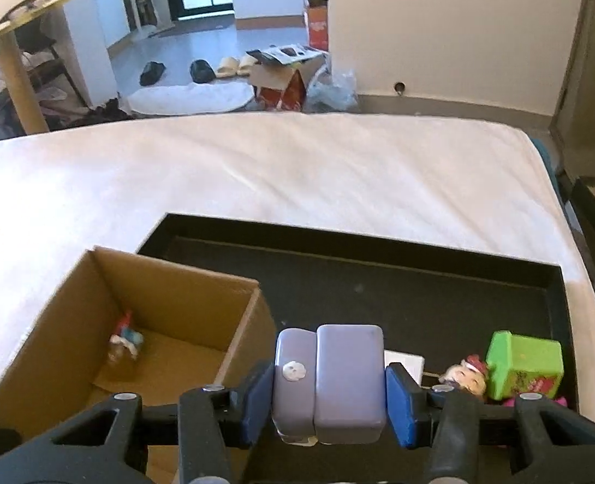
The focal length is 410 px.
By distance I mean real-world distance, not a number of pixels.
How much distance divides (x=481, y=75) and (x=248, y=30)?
156.2cm

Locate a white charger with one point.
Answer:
(406,363)

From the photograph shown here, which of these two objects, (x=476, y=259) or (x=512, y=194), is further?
(x=512, y=194)

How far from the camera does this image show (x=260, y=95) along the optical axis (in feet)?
4.828

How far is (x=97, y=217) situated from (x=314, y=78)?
1.004m

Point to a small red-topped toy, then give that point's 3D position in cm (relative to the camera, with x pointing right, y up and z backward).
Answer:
(126,341), at (-13.1, -7.3, -28.5)

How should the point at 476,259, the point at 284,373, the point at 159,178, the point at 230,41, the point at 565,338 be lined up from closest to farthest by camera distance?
1. the point at 284,373
2. the point at 565,338
3. the point at 476,259
4. the point at 159,178
5. the point at 230,41

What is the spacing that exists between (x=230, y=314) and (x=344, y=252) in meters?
0.135

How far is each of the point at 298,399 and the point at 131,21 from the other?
3.062 metres

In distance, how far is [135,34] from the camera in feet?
8.049

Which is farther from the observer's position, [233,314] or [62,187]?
[62,187]

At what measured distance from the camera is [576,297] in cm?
29.6

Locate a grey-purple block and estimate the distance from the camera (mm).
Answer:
(329,384), 120 mm

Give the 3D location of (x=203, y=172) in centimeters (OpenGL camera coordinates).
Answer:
(-11.7, 8.7, -49.5)

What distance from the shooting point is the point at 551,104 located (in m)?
1.243

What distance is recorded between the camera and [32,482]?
0.048 meters

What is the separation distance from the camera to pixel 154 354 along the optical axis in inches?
11.80

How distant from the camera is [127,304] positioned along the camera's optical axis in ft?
1.001

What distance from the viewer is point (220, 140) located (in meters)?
0.543

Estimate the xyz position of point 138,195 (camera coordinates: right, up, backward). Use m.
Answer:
(-0.198, 0.060, -0.480)

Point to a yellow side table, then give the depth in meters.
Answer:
[13,70], 0.817 meters

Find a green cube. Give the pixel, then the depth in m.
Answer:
[526, 365], 0.228 m

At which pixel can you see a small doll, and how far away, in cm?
(469, 371), 25.1 cm
